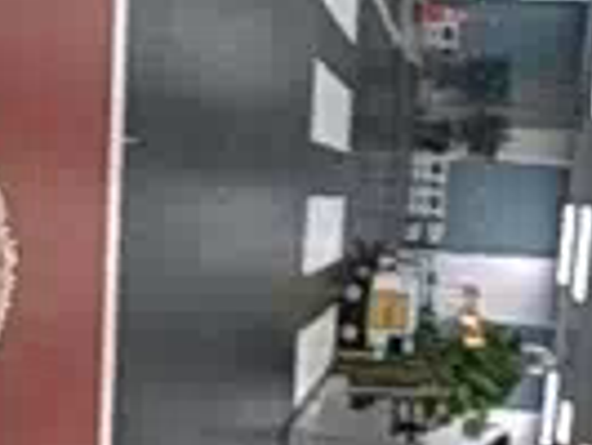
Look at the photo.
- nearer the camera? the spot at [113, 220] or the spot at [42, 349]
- The nearer one is the spot at [42, 349].
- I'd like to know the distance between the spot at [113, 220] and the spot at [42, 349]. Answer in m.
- approx 0.60 m
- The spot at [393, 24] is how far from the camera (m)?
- Looks like 11.57 m.
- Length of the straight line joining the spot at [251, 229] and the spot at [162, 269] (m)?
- About 1.41 m, straight-line.
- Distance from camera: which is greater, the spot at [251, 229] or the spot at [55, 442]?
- It would be the spot at [251, 229].
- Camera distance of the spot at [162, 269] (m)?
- I'd say 3.80 m.
